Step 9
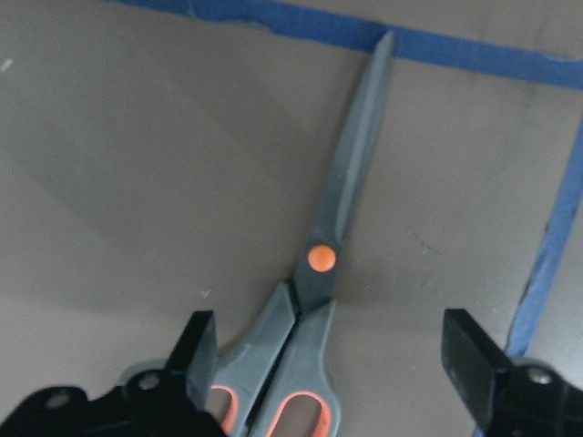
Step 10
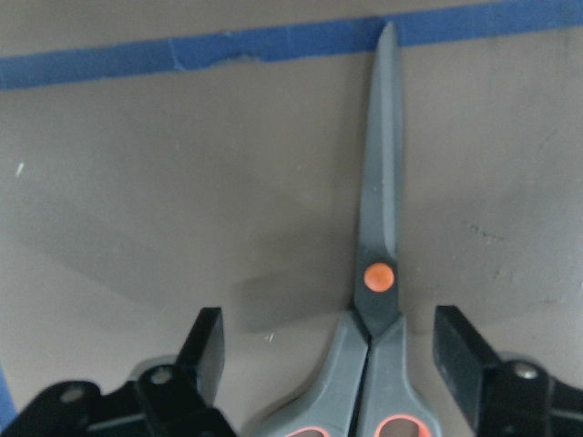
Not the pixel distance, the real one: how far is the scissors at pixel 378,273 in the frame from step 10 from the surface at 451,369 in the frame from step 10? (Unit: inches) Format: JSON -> {"estimate_in": 1.6}
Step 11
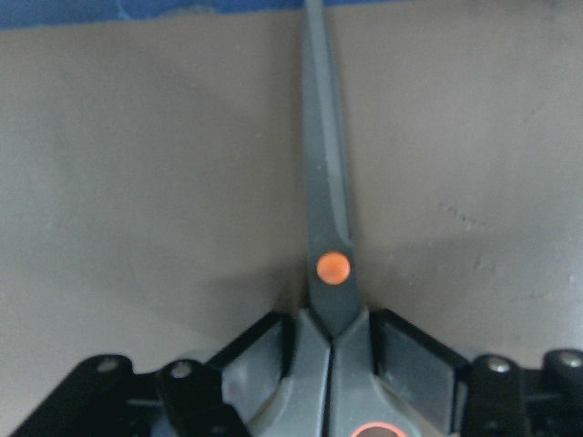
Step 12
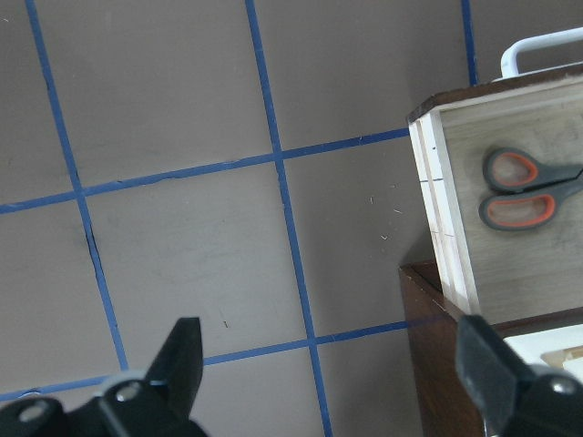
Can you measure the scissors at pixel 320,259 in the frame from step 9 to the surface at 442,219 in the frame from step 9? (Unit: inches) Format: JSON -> {"estimate_in": 2.0}
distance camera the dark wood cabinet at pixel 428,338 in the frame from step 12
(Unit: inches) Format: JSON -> {"estimate_in": 17.5}
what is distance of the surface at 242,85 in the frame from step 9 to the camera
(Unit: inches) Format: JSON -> {"estimate_in": 5.9}
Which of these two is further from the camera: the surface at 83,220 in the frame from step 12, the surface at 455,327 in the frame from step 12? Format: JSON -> {"estimate": "surface at 83,220 in the frame from step 12"}
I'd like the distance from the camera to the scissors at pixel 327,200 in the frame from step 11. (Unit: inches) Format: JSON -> {"estimate_in": 5.2}
